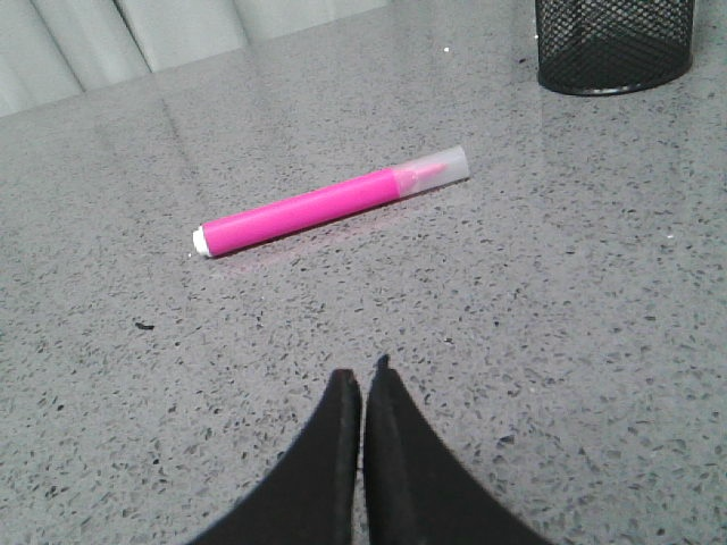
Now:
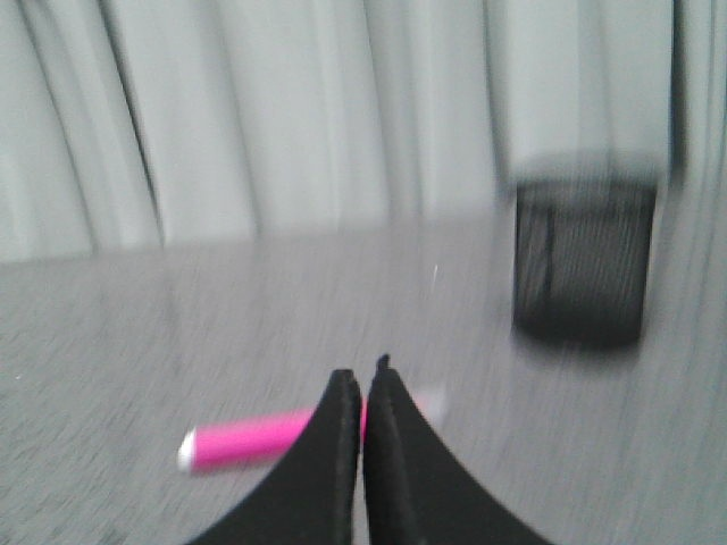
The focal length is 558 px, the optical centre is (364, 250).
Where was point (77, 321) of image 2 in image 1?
[77, 153]
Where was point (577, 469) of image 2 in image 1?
[620, 191]
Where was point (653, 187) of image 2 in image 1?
out of view
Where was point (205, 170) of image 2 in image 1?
out of view
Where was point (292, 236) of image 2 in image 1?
[286, 37]
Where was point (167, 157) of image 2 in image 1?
out of view
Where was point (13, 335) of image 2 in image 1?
[16, 176]
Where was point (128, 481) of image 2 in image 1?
[153, 277]
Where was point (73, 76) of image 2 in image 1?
out of view
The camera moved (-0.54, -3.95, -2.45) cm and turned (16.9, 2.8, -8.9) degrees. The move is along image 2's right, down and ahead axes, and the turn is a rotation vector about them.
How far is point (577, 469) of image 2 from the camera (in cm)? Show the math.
In image 1: (620, 191)
Lens distortion: small
Without the rotation = (620, 191) rotated by (-16.9, -2.8, 8.9) degrees = (586, 395)
Shift in y = 395 - 469 = -74 px
Pixels from centre = 395 - 250 = 145 px
Depth = (focal length * move down - pixels from centre * move ahead) / shift = (558 * (-3.95) - 145 * (-2.45)) / (-74) = (-2204.1 - (-355.25)) / (-74) = -1848.85 / (-74) = 25.0 cm
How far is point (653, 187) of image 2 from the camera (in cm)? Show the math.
In image 1: out of view, so can't triangulate
Depth ~ 33.3 cm
